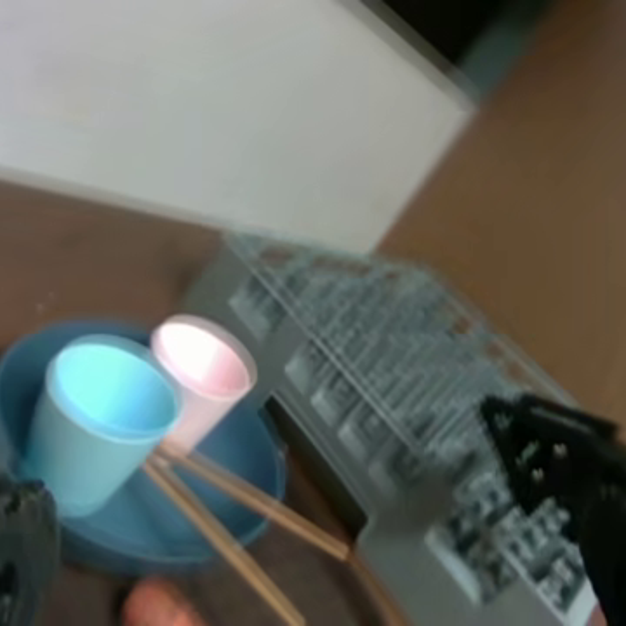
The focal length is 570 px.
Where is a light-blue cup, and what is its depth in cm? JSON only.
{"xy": [110, 402], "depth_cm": 35.2}
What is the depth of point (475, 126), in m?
1.072
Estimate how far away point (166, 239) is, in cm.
72.9
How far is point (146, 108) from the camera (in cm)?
66.4
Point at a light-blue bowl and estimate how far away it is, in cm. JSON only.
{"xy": [145, 529], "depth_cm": 35.9}
